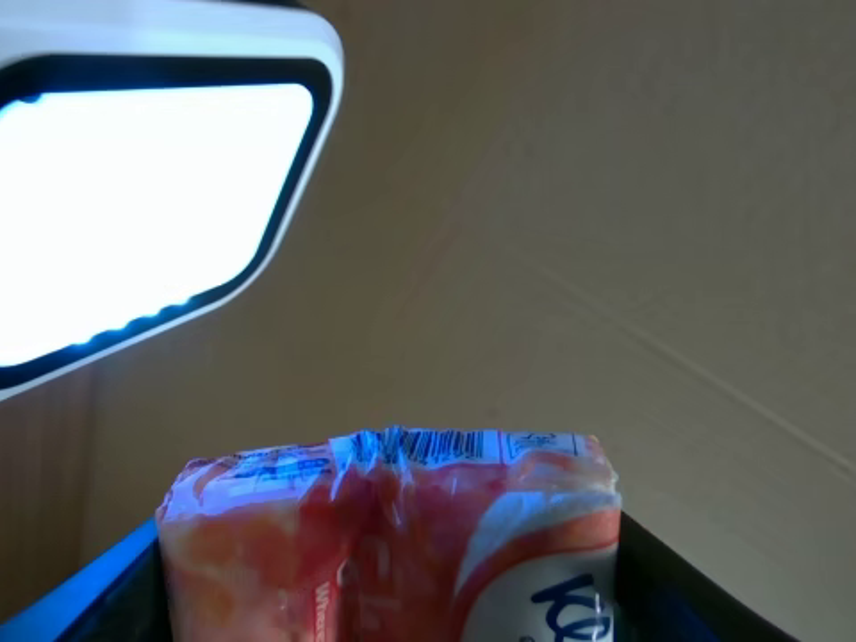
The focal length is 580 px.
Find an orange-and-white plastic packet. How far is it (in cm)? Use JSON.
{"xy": [393, 525], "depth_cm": 7.6}
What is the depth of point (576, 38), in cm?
17.2
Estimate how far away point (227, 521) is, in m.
0.07
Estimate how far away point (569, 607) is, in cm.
7.5
